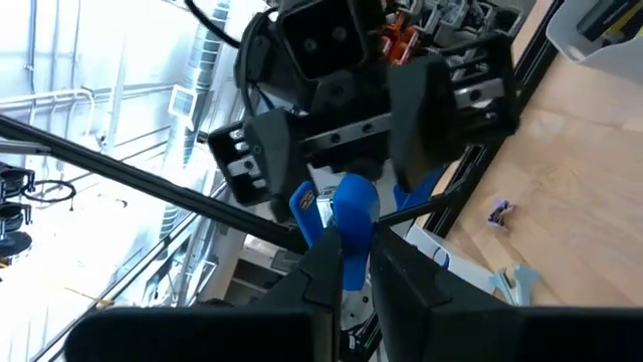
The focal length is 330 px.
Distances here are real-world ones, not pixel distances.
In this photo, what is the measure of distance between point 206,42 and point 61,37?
4.885 ft

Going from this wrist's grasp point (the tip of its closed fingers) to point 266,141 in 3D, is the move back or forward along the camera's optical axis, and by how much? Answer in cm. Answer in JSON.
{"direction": "forward", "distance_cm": 6.7}

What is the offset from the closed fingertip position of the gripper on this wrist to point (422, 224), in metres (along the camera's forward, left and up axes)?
(0.619, -0.214, -0.076)

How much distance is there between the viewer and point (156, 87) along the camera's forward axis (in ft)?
11.280

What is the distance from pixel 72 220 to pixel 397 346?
353.7 cm

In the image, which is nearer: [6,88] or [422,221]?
[422,221]

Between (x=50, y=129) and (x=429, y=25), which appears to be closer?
(x=429, y=25)

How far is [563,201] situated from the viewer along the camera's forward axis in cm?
40.3

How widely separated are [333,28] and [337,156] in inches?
2.99

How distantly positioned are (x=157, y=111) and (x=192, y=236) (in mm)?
1909

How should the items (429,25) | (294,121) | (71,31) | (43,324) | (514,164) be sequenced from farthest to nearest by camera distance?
1. (43,324)
2. (71,31)
3. (429,25)
4. (514,164)
5. (294,121)

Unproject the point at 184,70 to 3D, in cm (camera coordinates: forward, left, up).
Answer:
(369.2, 158.2, 127.9)

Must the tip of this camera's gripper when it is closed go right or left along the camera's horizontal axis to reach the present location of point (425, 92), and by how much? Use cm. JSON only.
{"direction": "right", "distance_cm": 3.8}

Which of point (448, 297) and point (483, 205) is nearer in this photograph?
point (448, 297)

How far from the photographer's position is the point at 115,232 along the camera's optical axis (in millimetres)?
3387

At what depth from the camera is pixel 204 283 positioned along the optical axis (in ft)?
15.478

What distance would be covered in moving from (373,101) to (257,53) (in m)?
0.118

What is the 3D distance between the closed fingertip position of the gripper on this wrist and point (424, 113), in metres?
0.077

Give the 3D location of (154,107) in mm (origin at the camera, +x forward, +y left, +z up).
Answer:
(3567, 1863, 836)

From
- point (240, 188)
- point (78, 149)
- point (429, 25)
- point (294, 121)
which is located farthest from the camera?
point (429, 25)

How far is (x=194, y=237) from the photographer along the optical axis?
469.4cm

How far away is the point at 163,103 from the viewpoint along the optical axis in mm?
3693

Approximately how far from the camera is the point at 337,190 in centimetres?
10.7

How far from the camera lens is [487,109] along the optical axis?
7.27 inches

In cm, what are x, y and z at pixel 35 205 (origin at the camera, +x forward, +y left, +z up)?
(228.5, 204.3, -16.3)

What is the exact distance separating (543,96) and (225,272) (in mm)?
4812

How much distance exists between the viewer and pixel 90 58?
255.7 cm
